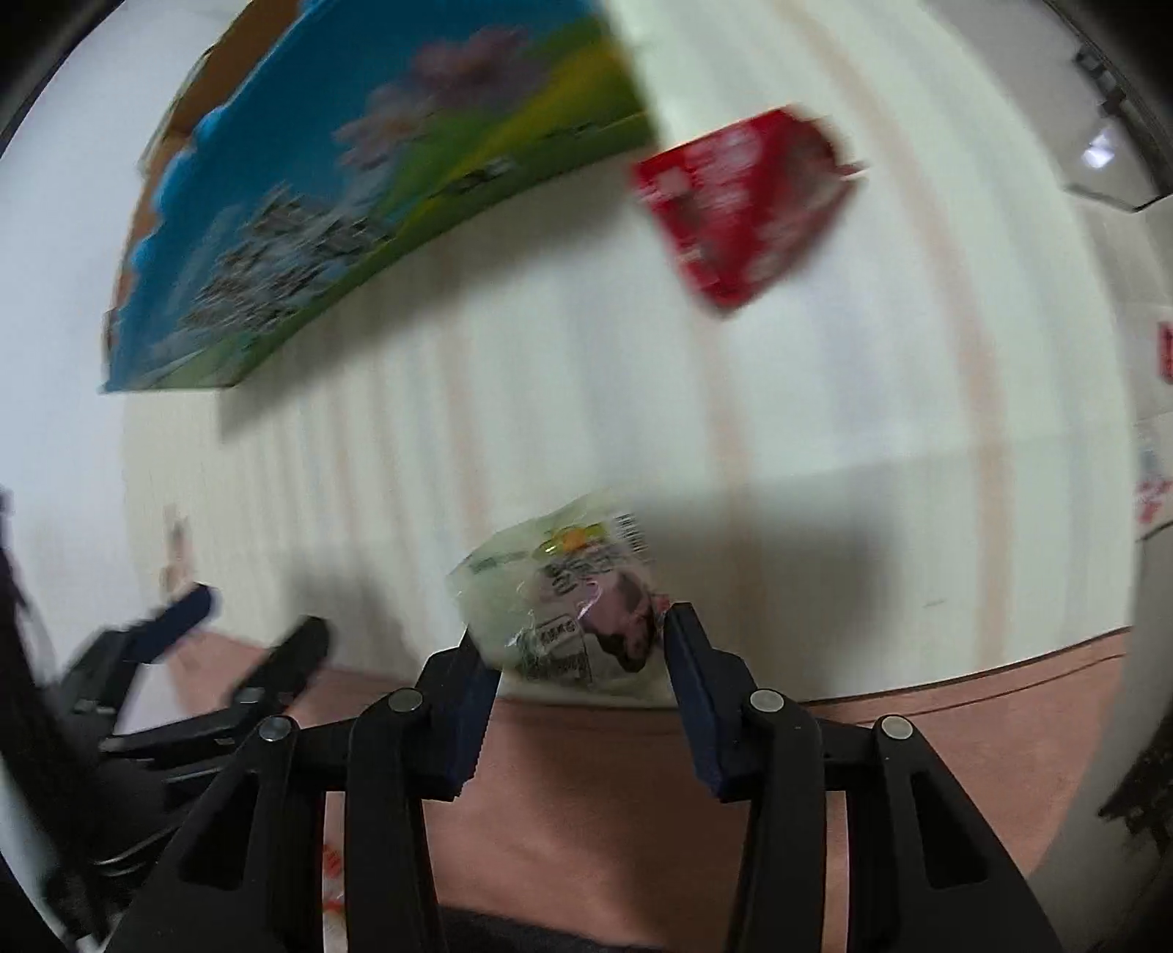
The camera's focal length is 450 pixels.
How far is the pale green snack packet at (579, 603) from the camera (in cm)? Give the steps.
Physical size ≈ 4.3 cm
Opposite edges: (478, 646), (650, 574)
Size in the image = sqrt((650 - 478)^2 + (646 - 574)^2) = 186 px
Depth = focal length * physical size / size in the image = 450 * 4.3 / 186 = 10.4 cm
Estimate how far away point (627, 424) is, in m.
0.13
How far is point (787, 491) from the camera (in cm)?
11.7
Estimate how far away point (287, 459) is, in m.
0.21
